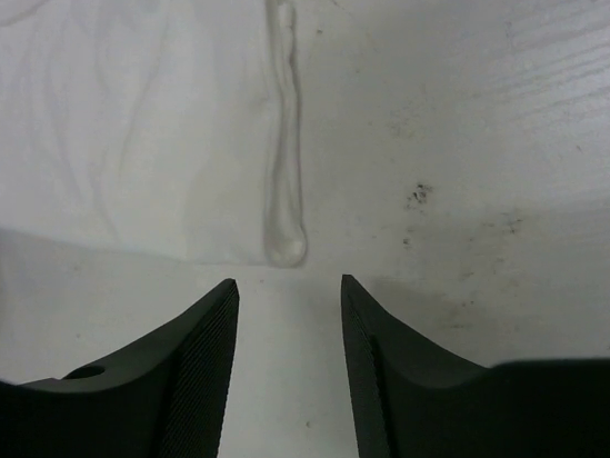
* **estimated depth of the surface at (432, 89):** 0.150 meters.
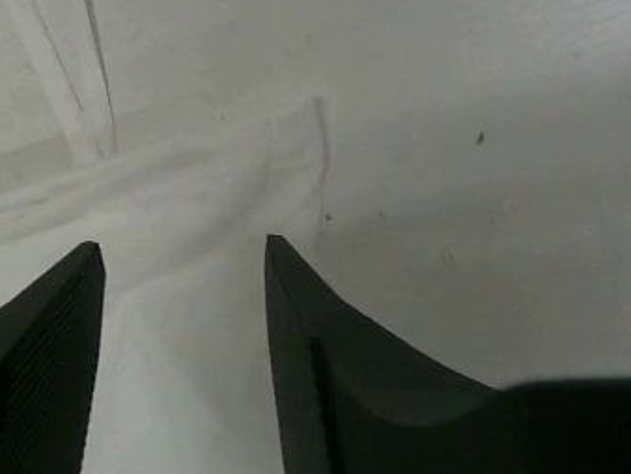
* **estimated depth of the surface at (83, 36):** 0.208 meters.
